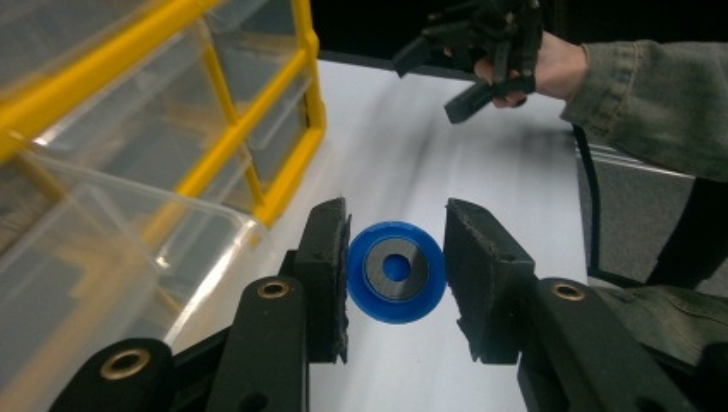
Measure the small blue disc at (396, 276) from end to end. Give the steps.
Real size ≈ 2.4 cm
Edges: (396, 222), (396, 323)
Apparent size = 323 − 222 = 101 px
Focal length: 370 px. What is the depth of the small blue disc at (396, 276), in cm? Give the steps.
Depth = focal length × real size / apparent size = 370 × 2.4 / 101 = 8.8 cm
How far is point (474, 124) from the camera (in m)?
0.463
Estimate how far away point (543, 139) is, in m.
0.445
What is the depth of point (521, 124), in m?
0.462
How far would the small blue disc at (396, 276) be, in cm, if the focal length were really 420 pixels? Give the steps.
Depth = focal length × real size / apparent size = 420 × 2.4 / 101 = 10.0 cm
